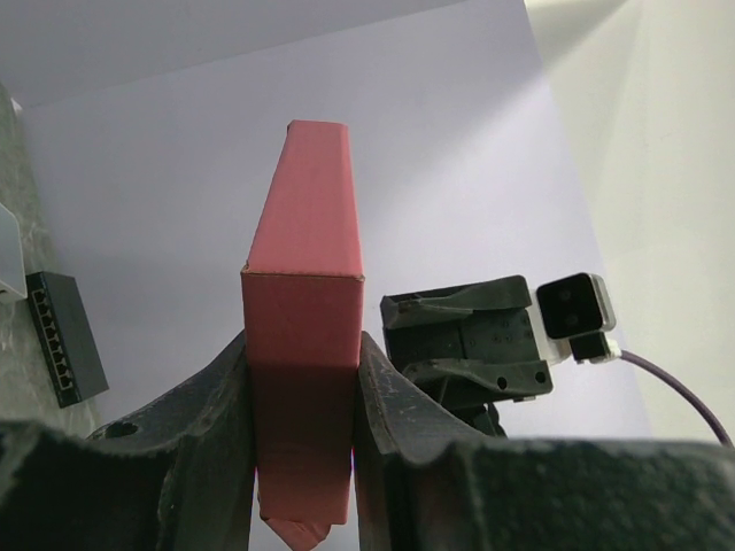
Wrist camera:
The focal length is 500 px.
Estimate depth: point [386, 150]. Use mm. 851
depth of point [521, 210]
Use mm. 899
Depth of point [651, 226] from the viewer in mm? 1026
